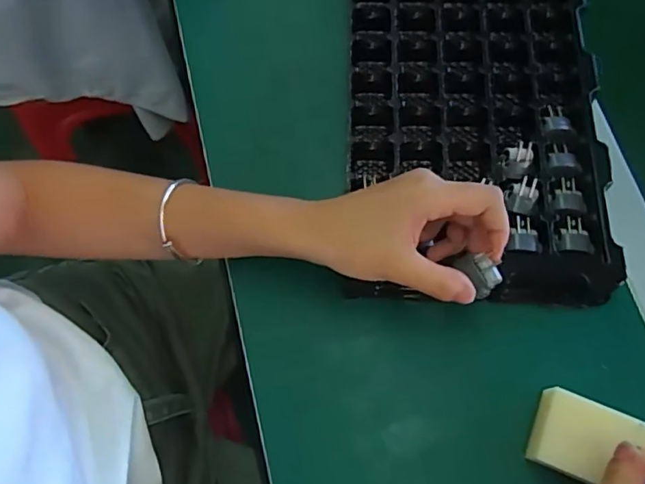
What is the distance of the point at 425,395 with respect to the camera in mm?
381

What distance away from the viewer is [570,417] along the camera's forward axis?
354 mm

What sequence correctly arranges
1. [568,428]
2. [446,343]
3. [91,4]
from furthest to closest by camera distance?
[91,4] > [446,343] > [568,428]

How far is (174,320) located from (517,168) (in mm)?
362

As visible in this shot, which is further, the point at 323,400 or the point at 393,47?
the point at 393,47

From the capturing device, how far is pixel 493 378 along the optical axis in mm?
382

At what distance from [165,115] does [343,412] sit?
1.782ft

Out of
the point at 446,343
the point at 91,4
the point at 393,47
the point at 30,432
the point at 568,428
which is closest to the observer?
the point at 30,432

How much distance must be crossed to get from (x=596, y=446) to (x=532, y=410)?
0.045 m

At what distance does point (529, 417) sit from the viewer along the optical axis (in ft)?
1.225

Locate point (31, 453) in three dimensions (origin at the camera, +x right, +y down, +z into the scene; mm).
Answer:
(-142, 103, 262)

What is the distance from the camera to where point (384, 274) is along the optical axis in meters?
0.344

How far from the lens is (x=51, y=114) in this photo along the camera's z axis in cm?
87.2

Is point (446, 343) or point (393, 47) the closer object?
point (446, 343)

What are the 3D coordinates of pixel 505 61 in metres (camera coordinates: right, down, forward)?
(0.160, -0.156, 0.476)

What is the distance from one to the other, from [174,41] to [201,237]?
17.13 inches

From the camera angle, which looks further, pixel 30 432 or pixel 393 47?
pixel 393 47

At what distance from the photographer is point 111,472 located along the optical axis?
37.3 centimetres

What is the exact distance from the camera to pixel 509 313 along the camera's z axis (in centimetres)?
39.9

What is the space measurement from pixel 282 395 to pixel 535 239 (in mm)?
222

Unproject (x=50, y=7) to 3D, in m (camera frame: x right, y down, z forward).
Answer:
(-0.314, -0.269, 0.639)

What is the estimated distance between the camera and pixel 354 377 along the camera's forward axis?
39.6 cm

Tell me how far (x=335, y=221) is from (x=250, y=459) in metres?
0.336
